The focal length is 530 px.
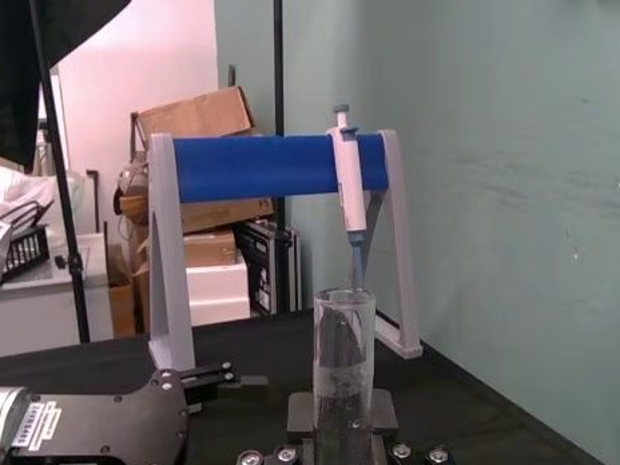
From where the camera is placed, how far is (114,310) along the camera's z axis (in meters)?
2.102

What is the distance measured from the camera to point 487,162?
943 mm

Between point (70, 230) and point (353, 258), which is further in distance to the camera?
point (70, 230)

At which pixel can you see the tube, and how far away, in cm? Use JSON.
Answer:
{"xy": [344, 361], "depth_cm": 15.0}

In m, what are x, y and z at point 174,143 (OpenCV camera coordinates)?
(-0.139, -0.091, 0.536)

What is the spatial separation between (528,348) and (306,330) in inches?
16.61

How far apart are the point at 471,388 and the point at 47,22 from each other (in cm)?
104.6

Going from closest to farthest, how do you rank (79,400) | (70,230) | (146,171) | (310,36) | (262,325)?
(79,400), (262,325), (70,230), (310,36), (146,171)

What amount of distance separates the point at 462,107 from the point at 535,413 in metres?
0.564

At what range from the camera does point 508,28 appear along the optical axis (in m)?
0.859

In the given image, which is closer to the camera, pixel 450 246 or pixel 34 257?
pixel 450 246

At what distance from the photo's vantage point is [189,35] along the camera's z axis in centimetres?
248.2

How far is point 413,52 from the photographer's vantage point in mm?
1101

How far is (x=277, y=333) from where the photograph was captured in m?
0.728

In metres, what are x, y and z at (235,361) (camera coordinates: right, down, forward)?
(-0.092, 0.159, 0.652)

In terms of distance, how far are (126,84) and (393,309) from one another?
1.818m

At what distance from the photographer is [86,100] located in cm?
240.3

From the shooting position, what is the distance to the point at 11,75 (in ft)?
3.342
